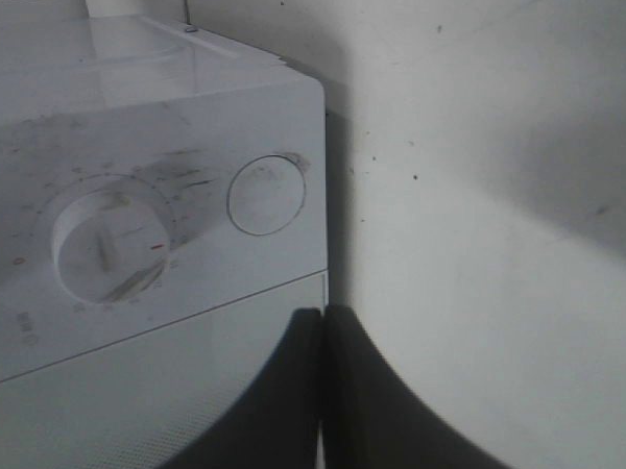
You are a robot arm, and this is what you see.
<question>Find the distance between the round button located at (265, 195) and the surface at (288, 197). Round it.</question>
<answer>Approximately 1 cm.</answer>
<question>Going by depth from the camera, is the round button located at (265, 195) the nearer one relative to the surface at (386, 412)?</question>
<answer>No.</answer>
<question>Give the depth of the surface at (288, 197) relative to the camera. Round it.</question>
<answer>Approximately 22 cm.</answer>
<question>Where along the depth axis is the surface at (364, 220), counting from the camera? Round it.</question>
<answer>Approximately 24 cm.</answer>
<question>Would you say the surface at (167, 66) lies more than 40 cm from where the camera is?</question>
<answer>No.</answer>
<question>Find the distance between the surface at (553, 249) and the surface at (150, 461). Round it.</question>
<answer>Approximately 19 cm.</answer>
<question>Between the surface at (553, 249) and the surface at (432, 334), how much farther out is the latter? Round it.</question>
<answer>Approximately 6 cm.</answer>
